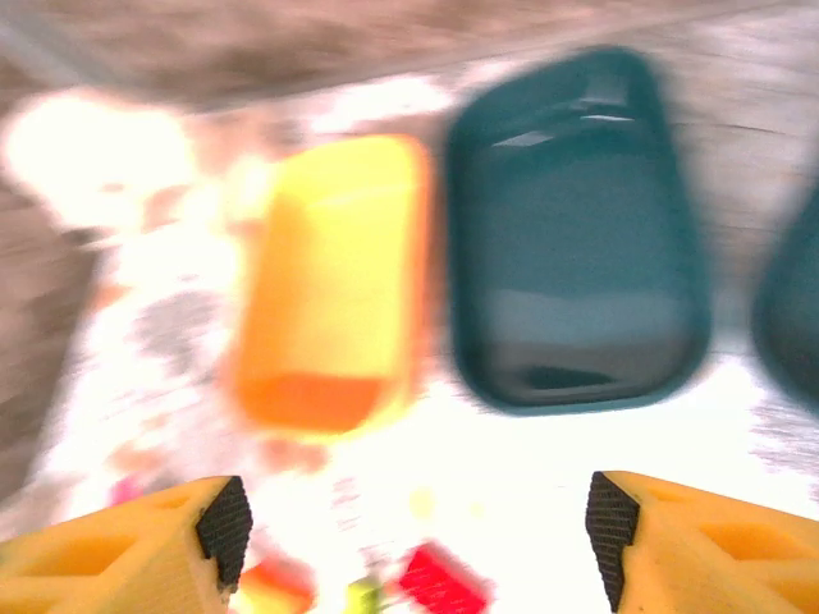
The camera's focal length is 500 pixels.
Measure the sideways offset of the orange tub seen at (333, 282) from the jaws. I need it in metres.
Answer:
Around 0.073 m to the left.
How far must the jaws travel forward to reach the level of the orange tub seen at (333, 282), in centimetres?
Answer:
Estimated 36.2 cm.
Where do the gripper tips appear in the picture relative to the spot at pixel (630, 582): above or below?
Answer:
The gripper tips appear above the spot at pixel (630, 582) in the picture.
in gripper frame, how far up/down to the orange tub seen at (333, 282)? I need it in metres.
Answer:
Move the gripper 0.104 m down.
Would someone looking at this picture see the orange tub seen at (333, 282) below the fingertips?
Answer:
No.
